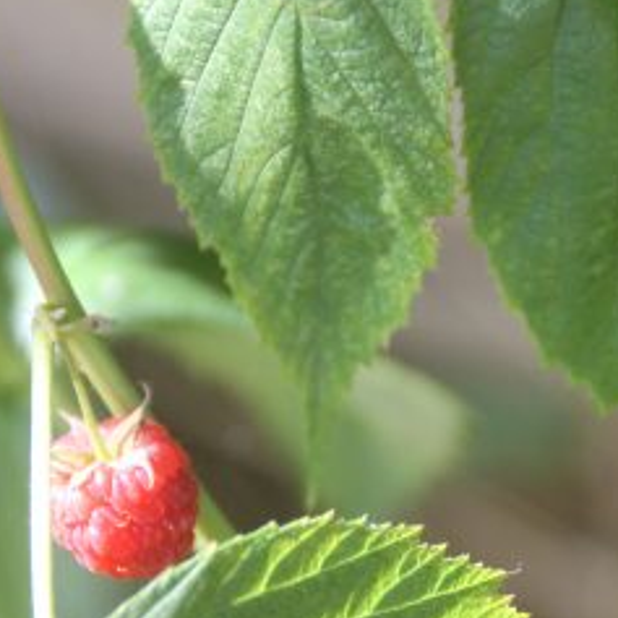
Measured from the camera, the spot at pixel (358, 601) is thirty-five centimetres away.
The distance between the camera and the thin green stem at (43, 507) comes out to thirty-six centimetres.
From the thin green stem at (43, 507) to the raspberry at (123, 499) it is one centimetre.
Seen from the camera, the raspberry at (123, 499) lies at a depth of thirty-seven centimetres.
The distance between the lens and the spot at pixel (230, 32) is thirty-five centimetres.
